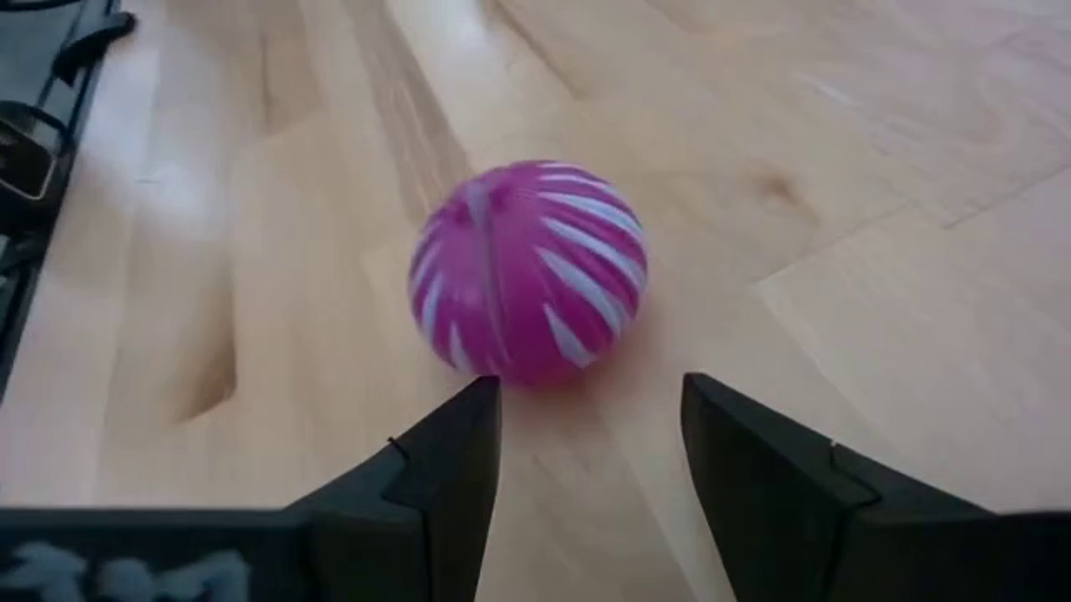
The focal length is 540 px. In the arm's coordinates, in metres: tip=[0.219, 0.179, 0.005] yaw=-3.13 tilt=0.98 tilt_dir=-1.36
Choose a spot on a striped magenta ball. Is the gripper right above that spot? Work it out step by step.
Striped magenta ball: at (529, 258)
Going straight down, the gripper lands at: (608, 434)
Gap right in the image: about -0.008 m
Gap up in the image: about 0.023 m
Image right, in the arm's axes = (cos(yaw), sin(yaw)) = (cos(-3.13), sin(-3.13)) = (-1.000, -0.012)
Image up, in the arm's axes = (-sin(yaw), cos(yaw)) = (0.012, -1.000)
Move = gap right * image right + gap up * image up = -0.008 * (-1.000, -0.012) + 0.023 * (0.012, -1.000) = (0.008, -0.023) m
Goal = tip + move = (0.219, 0.179) + (0.008, -0.023) = (0.227, 0.156) m
Distance to move = sqrt(0.008^2 + (-0.023)^2) = 0.024 m
Lined up (within 0.02 m)? 0.024 >= 0.02, so no
